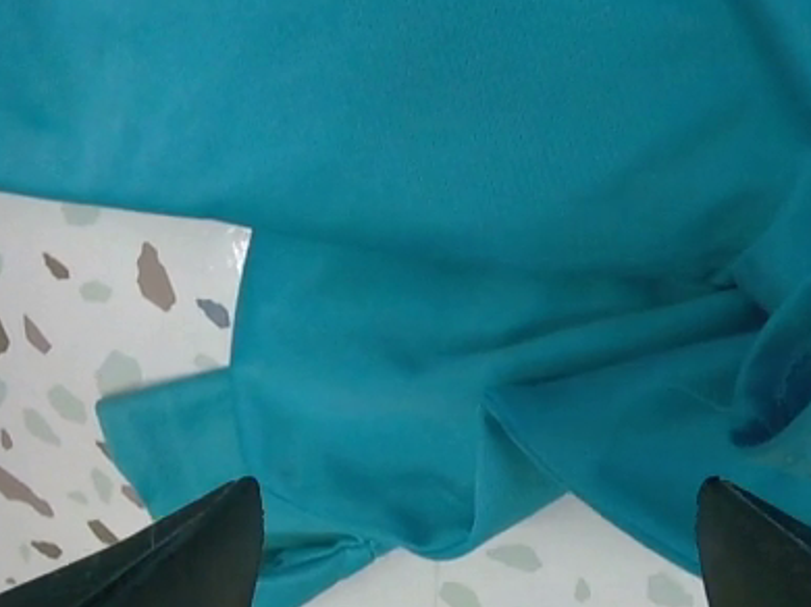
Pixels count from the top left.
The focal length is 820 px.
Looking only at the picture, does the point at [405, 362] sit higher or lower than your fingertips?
higher
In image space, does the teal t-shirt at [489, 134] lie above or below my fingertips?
above
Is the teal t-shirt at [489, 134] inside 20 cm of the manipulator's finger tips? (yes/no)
yes
